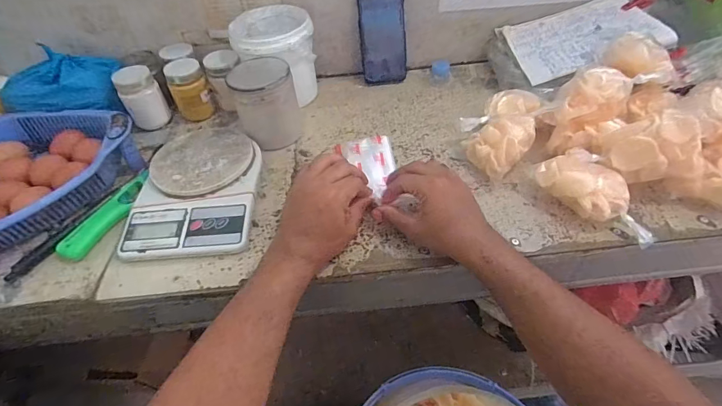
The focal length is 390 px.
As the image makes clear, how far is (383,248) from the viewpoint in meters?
0.44

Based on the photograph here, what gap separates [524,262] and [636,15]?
1.615 feet

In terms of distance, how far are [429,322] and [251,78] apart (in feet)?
1.84

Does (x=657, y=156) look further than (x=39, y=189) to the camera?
No

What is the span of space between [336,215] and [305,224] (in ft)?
0.12

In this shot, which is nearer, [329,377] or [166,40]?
[166,40]

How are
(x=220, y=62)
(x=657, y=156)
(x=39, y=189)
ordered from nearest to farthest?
(x=657, y=156) → (x=39, y=189) → (x=220, y=62)

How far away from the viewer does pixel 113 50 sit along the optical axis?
0.65 m

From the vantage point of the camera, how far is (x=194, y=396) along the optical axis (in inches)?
11.47

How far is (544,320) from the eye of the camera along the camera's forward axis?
35.2cm

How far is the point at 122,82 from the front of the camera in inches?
22.62

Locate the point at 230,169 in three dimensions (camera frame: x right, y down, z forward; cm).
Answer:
(-17.0, -4.3, 50.3)

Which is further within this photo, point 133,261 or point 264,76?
point 264,76

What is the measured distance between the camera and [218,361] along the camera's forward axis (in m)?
0.31

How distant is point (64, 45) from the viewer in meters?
0.64

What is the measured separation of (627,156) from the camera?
1.448 feet

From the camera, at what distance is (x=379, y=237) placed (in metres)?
0.46

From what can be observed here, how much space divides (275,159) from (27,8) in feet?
1.52

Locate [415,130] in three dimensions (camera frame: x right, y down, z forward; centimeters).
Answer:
(8.3, -11.1, 59.1)

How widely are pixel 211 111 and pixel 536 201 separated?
0.52 metres

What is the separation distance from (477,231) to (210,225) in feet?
1.01

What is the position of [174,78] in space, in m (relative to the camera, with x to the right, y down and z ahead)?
(-0.280, -0.187, 0.584)

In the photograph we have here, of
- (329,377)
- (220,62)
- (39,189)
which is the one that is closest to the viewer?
(39,189)
